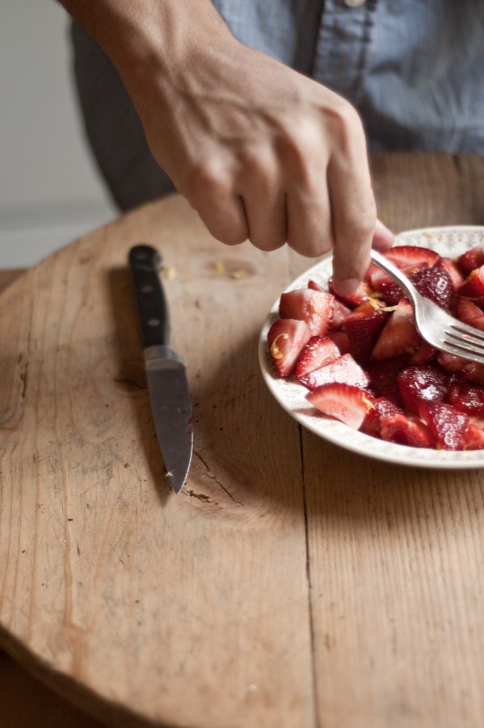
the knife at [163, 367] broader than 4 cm no
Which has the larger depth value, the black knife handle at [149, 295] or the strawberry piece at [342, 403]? the black knife handle
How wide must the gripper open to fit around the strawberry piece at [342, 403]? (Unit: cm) about 2.1 cm
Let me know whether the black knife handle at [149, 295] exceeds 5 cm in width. no
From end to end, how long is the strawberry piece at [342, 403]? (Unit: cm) about 3.7 cm
